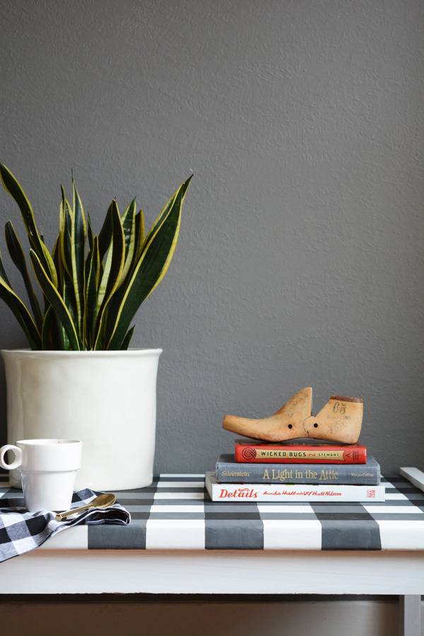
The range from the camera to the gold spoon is 1.37 meters.
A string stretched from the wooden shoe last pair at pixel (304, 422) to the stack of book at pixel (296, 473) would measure 0.09 meters.
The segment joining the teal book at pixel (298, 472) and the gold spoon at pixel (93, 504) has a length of 0.29 meters.
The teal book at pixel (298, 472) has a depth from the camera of 1.46 meters.
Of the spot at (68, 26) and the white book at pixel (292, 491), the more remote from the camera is the spot at (68, 26).
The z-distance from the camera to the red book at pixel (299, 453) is 1.47 meters.
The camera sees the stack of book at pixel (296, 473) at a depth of 1.46 meters.
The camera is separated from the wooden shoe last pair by 1.52 meters.
